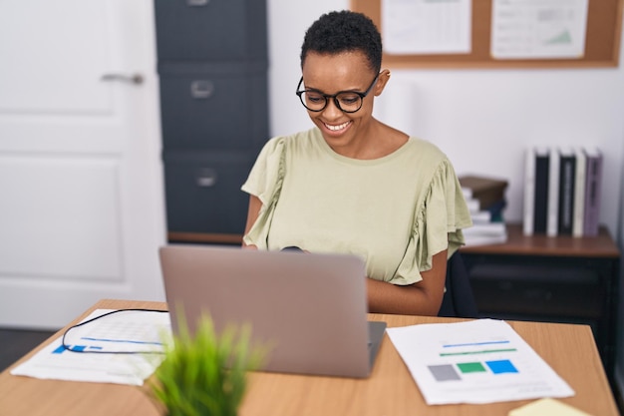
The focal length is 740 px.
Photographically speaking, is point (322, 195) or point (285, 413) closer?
point (285, 413)

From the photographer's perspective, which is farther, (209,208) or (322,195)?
(209,208)

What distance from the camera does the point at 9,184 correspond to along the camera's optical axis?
3.25m

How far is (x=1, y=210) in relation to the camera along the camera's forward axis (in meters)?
3.28

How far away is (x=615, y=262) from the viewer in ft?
8.29

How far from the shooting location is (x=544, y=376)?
1230 mm

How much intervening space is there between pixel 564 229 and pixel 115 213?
185cm

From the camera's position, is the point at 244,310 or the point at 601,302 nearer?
the point at 244,310

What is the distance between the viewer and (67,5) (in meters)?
3.04

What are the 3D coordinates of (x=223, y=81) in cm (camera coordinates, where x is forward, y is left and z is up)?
(284, 34, 49)

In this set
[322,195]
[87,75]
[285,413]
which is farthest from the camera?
[87,75]

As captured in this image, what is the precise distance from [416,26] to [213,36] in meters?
0.78

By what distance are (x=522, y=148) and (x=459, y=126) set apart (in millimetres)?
261

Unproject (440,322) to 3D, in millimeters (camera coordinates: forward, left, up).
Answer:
(1452, -252, -225)

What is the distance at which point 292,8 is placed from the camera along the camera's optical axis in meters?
2.96

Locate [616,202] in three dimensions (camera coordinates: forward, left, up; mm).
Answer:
(2838, -1170, 23)

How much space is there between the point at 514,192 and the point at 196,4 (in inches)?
56.1

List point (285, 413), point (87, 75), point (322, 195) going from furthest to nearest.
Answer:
1. point (87, 75)
2. point (322, 195)
3. point (285, 413)

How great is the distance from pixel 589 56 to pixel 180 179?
1636mm

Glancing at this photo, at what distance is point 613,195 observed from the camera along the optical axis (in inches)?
112

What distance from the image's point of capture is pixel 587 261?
2545 mm

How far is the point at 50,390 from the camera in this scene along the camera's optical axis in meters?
1.23

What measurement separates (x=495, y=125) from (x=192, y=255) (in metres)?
2.00
